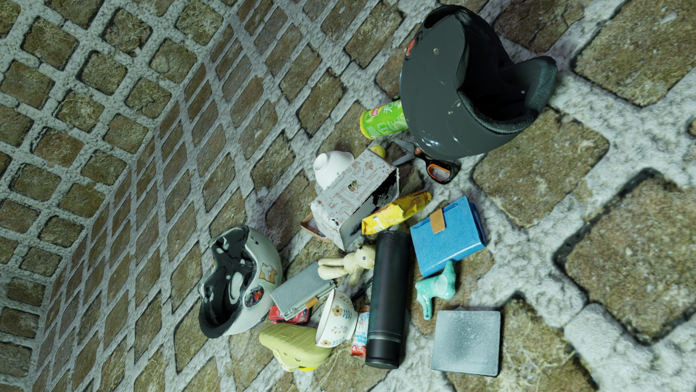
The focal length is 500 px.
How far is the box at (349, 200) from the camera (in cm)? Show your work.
Edge pixels: (391, 164), (322, 238)
Physical size ≈ 21.3 cm
Apparent size = √((391 - 322)² + (238 - 164)²) = 101 px
Depth = focal length × physical size / apparent size = 500 × 21.3 / 101 = 105.4 cm
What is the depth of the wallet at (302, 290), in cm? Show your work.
Edge pixels: (280, 315), (333, 280)
Physical size ≈ 13.9 cm
Apparent size = √((333 - 280)² + (315 - 280)²) = 64 px
Depth = focal length × physical size / apparent size = 500 × 13.9 / 64 = 108.6 cm
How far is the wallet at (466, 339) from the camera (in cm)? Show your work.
Edge pixels: (433, 343), (500, 343)
Physical size ≈ 10.5 cm
Apparent size = 500 - 433 = 67 px
Depth = focal length × physical size / apparent size = 500 × 10.5 / 67 = 78.4 cm
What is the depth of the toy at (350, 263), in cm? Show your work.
Edge pixels: (318, 274), (375, 254)
Physical size ≈ 12.5 cm
Apparent size = √((375 - 318)² + (274 - 254)²) = 60 px
Depth = focal length × physical size / apparent size = 500 × 12.5 / 60 = 104.2 cm
